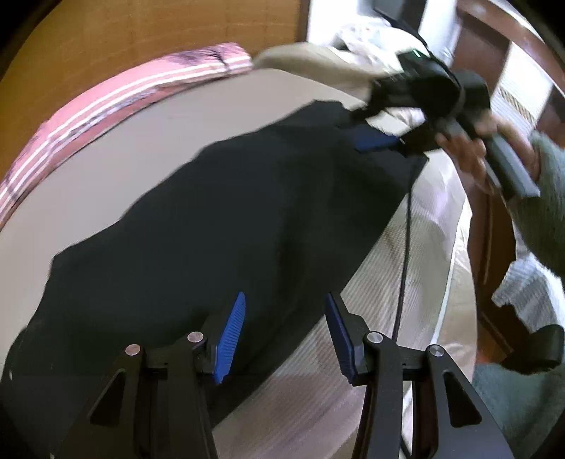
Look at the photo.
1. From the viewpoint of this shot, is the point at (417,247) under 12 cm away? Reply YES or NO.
NO
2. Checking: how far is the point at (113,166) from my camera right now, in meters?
0.249 m
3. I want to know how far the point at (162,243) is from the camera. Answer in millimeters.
175 mm
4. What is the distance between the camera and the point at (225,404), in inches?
4.9 in
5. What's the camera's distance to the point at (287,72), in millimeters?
515 mm
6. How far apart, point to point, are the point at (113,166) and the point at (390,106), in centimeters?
38.3 cm
